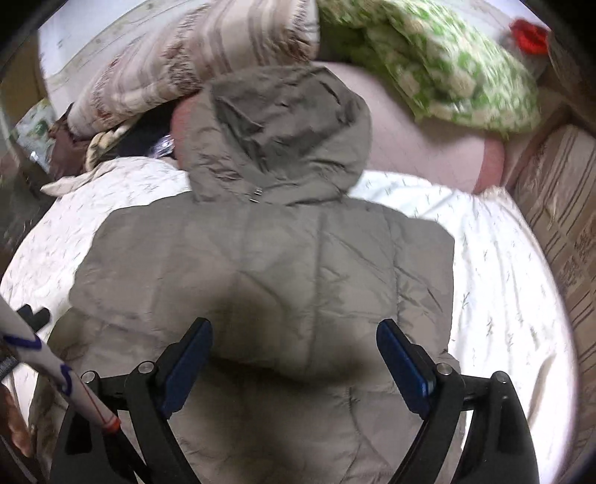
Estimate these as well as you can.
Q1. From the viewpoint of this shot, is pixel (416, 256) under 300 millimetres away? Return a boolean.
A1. true

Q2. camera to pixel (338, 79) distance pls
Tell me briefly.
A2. Close to 258 millimetres.

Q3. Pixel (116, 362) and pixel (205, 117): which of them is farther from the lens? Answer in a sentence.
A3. It would be pixel (205, 117).

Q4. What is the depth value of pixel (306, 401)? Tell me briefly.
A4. 163 millimetres, roughly.

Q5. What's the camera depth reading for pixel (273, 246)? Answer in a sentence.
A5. It's 208 millimetres away.

